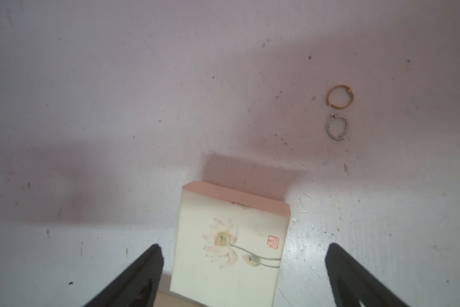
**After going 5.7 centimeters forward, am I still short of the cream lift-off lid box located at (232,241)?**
nope

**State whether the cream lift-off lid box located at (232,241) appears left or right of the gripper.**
left

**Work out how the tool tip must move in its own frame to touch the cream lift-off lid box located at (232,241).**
left 1.1 centimeters; down 3.5 centimeters; forward 3.5 centimeters

